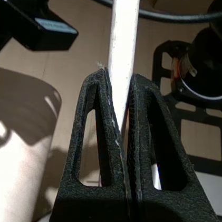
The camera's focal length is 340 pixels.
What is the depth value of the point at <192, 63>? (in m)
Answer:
Looks like 0.47 m.
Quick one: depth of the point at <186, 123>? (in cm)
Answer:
Looks like 50 cm.
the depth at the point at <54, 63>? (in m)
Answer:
1.22 m.
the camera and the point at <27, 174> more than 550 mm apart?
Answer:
No
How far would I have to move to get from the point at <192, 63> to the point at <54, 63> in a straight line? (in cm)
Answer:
approx 82 cm
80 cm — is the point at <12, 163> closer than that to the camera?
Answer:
Yes
